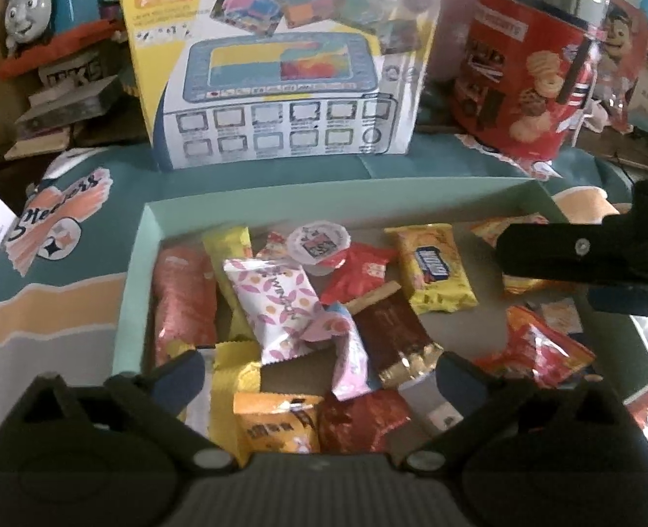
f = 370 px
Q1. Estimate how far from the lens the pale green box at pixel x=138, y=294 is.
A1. It's about 24.0 cm away.

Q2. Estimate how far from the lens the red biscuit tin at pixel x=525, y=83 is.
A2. It's about 36.5 cm away.

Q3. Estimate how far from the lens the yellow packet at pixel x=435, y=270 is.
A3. It's about 28.6 cm away.

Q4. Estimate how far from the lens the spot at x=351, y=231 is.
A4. It's about 33.5 cm away.

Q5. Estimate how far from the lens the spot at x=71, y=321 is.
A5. It's about 26.0 cm away.

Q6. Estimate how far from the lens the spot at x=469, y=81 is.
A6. It's about 43.1 cm away.

